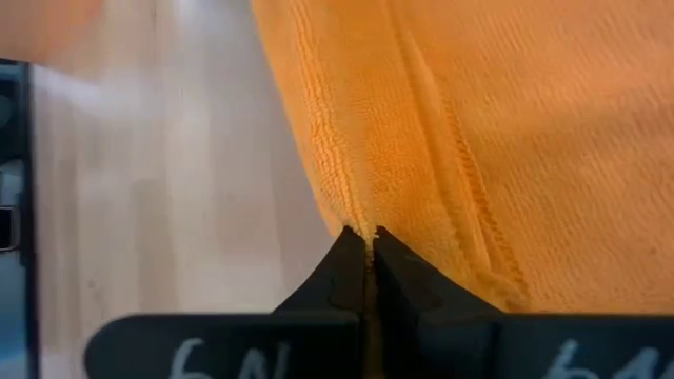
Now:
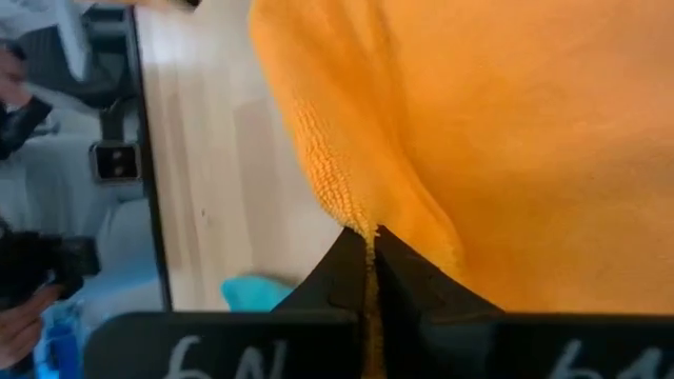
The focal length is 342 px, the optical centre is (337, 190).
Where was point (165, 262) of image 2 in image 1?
[37, 340]
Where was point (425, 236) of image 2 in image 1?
hidden
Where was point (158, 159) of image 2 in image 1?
[42, 224]
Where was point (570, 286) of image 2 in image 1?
hidden
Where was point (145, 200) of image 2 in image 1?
[21, 273]
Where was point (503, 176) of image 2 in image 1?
hidden
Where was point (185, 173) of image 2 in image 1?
[73, 241]
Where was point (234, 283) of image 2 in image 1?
hidden
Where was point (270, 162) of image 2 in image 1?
[164, 236]
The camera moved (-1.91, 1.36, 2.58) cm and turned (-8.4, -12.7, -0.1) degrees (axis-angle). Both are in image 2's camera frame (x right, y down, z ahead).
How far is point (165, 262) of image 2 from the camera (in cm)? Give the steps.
Same point in image 1: (37, 340)
Lens distortion: small
With the camera's turn undone = (37, 340) rotated by (8.4, 12.7, 0.1) degrees = (160, 267)
Disparity in x = 160 - 165 = -5 px, too small to triangulate
Estimated depth: about 38.7 cm
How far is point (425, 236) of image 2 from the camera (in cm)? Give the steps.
Same point in image 1: hidden, so can't triangulate
Estimated depth: about 12.1 cm
